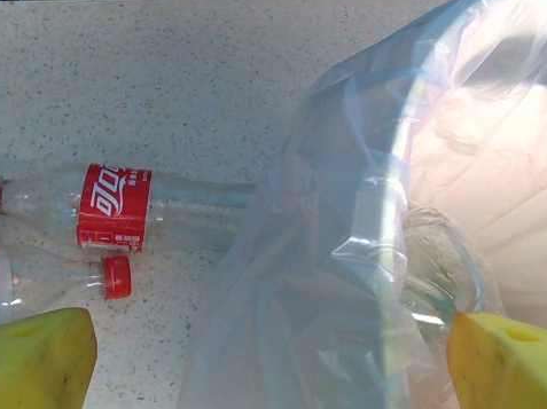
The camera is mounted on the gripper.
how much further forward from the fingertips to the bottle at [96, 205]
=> 19.3 centimetres
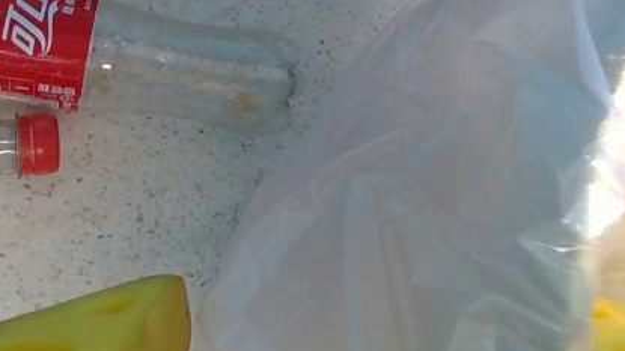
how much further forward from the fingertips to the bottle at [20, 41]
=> 18.5 centimetres
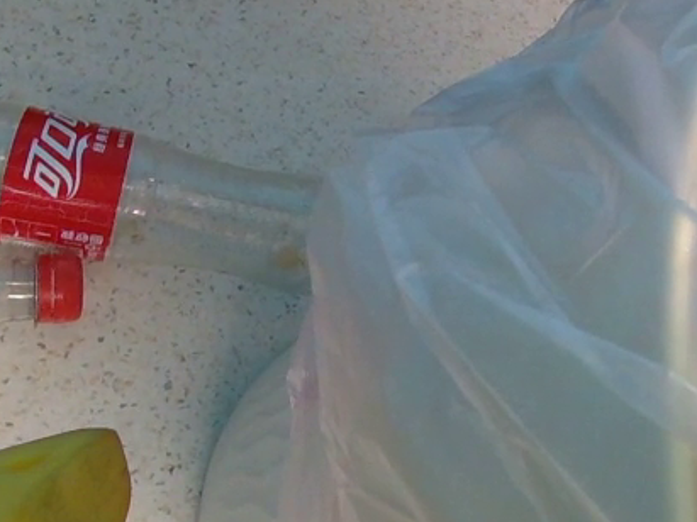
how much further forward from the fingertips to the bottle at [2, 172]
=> 17.7 centimetres
